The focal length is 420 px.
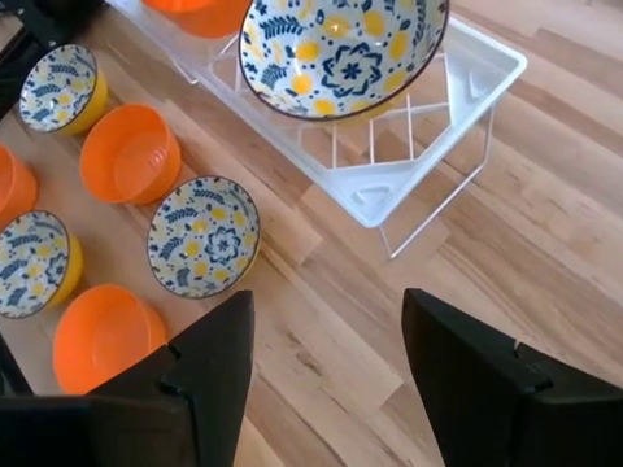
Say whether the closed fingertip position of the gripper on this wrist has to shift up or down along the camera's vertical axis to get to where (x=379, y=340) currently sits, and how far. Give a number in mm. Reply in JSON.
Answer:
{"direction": "down", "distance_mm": 78}

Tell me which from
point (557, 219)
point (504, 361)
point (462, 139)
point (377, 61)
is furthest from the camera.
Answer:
point (462, 139)

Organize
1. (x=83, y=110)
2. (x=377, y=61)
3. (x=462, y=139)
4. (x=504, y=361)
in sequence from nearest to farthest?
(x=504, y=361) → (x=377, y=61) → (x=462, y=139) → (x=83, y=110)

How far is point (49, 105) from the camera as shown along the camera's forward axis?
543 millimetres

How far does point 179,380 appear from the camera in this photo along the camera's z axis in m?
0.059

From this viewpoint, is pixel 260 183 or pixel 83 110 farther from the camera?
pixel 83 110

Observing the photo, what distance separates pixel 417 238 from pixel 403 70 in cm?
17.8

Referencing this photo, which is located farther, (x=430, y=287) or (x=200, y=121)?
(x=200, y=121)

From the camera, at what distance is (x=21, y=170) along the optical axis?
0.523 meters

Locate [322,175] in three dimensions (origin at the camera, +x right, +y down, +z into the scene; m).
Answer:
(0.007, -0.037, 0.270)

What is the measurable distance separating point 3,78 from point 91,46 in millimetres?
133

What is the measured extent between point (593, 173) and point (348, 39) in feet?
0.814

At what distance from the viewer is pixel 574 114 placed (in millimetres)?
384

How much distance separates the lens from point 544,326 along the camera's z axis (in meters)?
0.351

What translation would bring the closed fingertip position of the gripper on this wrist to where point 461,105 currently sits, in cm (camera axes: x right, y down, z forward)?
(8.7, -9.8, 15.5)

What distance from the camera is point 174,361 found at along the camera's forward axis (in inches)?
2.57

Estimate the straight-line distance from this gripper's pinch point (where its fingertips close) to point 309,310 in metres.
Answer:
0.302

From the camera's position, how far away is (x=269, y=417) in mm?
391

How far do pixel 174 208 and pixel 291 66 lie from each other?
214 mm

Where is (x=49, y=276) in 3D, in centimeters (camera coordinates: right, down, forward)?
(-31.8, 5.3, 49.4)

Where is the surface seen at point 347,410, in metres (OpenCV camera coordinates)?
(0.032, 0.158, 0.375)

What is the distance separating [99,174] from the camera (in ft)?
1.612

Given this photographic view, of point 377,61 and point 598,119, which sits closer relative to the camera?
point 377,61

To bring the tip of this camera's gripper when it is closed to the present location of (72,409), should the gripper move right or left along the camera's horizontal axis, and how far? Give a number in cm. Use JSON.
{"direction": "left", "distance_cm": 2.6}

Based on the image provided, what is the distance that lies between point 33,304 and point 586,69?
623 mm

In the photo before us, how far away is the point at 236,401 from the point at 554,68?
0.440m

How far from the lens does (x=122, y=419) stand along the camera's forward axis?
0.127ft
